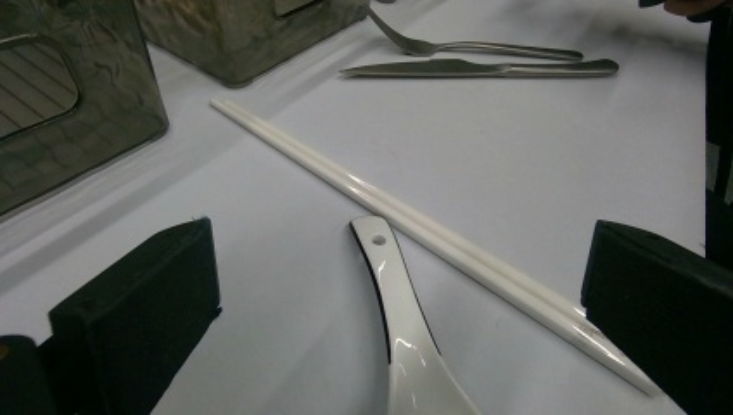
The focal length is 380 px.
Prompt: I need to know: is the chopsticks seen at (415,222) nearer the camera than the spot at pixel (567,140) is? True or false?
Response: true

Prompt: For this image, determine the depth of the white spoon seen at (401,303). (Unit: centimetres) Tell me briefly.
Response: Looks like 14.5 cm.

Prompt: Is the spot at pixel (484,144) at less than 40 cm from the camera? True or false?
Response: true

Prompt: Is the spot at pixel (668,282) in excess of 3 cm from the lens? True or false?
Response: true

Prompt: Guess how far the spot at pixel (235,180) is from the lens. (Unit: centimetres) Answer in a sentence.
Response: It's roughly 18.5 cm from the lens.

